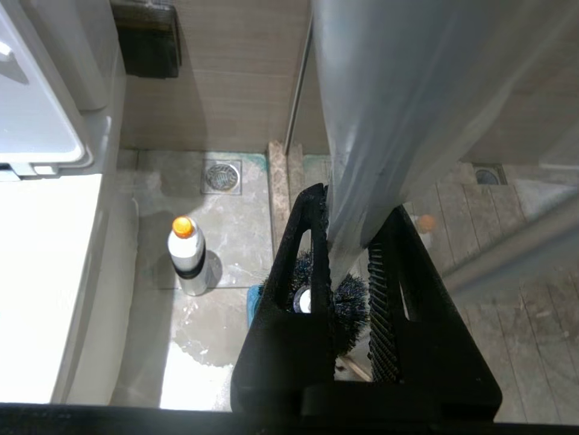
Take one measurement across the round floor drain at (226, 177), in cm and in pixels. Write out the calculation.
Physical size ≈ 8.5 cm
Endpoints: (205, 177), (239, 177)
Apparent size = 239 - 205 = 34 px
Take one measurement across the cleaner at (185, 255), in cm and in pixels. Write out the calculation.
Physical size ≈ 6.1 cm
Endpoints: (171, 257), (205, 254)
Apparent size = sqrt((205 - 171)^2 + (257 - 254)^2) = 34 px
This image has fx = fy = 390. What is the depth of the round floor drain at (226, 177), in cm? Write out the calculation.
Depth = focal length * physical size / apparent size = 390 * 8.5 / 34 = 97.5 cm
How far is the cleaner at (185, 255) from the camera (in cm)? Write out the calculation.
Depth = focal length * physical size / apparent size = 390 * 6.1 / 34 = 70.0 cm
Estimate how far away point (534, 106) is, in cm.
89.3
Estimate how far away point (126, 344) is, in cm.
78.5
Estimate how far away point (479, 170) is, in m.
1.126
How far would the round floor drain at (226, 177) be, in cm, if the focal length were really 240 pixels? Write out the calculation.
Depth = focal length * physical size / apparent size = 240 * 8.5 / 34 = 60.0 cm
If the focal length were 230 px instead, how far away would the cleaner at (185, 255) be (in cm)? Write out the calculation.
Depth = focal length * physical size / apparent size = 230 * 6.1 / 34 = 41.3 cm
